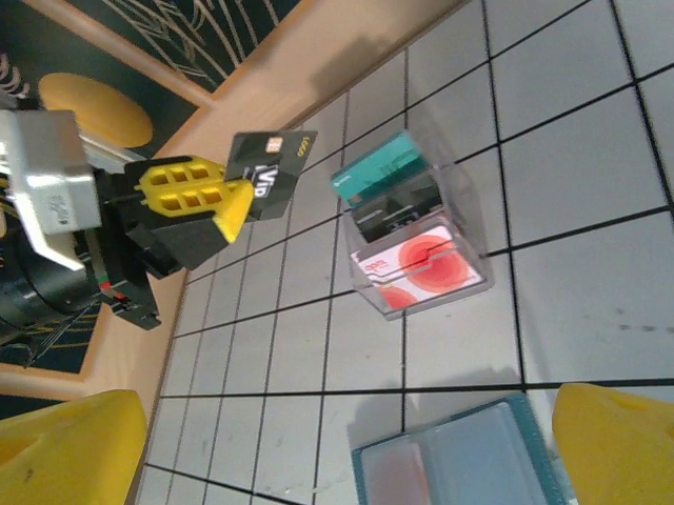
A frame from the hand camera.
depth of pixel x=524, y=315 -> 288 millimetres
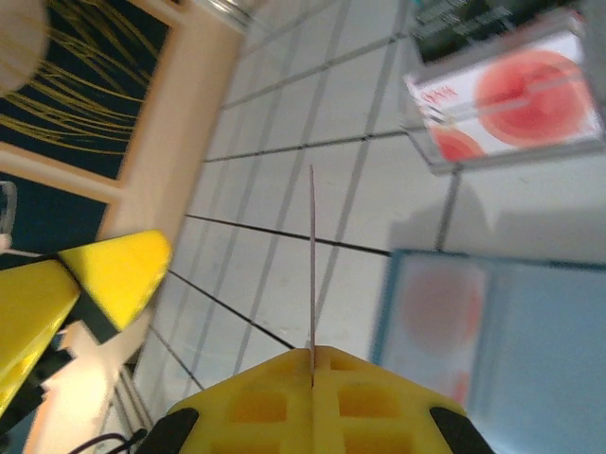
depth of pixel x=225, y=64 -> 761 millimetres
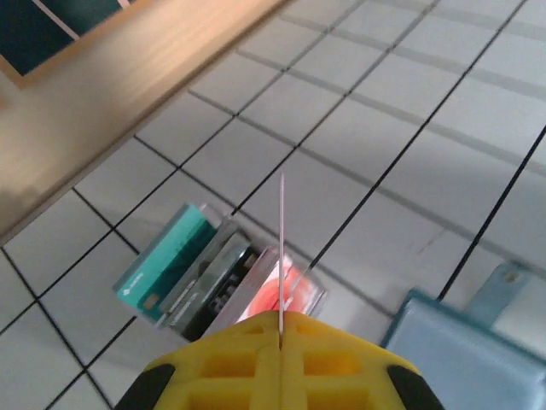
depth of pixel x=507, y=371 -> 231 millimetres
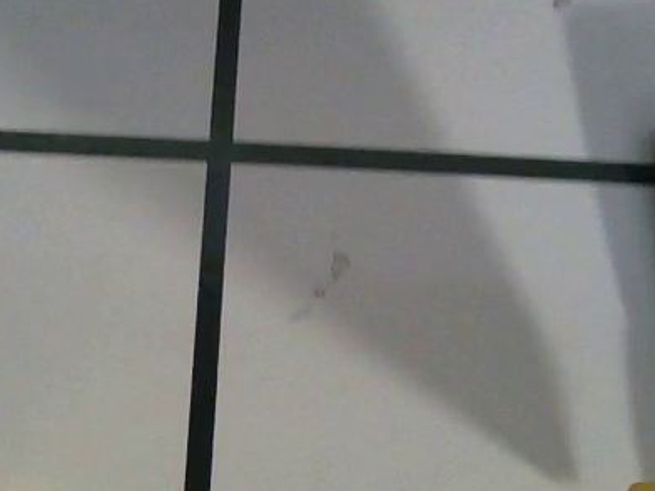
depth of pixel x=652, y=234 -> 112 millimetres
